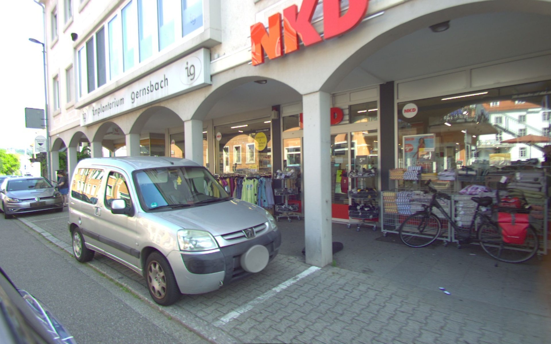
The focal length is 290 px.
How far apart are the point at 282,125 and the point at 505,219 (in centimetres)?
571

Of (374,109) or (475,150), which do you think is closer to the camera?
(475,150)

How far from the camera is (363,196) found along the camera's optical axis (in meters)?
6.18

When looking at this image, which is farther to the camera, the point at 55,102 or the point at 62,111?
the point at 55,102

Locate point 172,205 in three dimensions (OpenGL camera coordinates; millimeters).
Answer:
(-1736, -599, -5029)

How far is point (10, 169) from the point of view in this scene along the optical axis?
3109 inches

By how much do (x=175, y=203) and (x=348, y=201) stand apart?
269 inches

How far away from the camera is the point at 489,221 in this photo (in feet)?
13.6

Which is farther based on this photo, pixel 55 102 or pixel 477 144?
pixel 55 102

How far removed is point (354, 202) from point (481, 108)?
4661 millimetres

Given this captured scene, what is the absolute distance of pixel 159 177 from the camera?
4.16 metres

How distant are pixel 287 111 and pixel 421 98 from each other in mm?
3598

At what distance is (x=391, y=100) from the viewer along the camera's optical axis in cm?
622

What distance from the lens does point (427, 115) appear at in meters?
9.57

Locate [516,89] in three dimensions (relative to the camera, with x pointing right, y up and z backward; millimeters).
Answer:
(4891, 1595, -5715)

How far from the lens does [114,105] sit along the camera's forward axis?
27.9 feet

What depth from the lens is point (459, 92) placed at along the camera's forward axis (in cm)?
549

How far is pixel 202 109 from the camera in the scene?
615cm

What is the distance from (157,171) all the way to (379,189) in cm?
464

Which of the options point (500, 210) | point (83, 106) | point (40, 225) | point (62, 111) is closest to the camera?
point (500, 210)

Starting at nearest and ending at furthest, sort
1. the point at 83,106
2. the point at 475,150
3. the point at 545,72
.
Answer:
the point at 545,72
the point at 475,150
the point at 83,106

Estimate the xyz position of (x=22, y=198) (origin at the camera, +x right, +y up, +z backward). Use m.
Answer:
(-8.91, -0.95, -10.25)

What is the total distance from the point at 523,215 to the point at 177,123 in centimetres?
1065
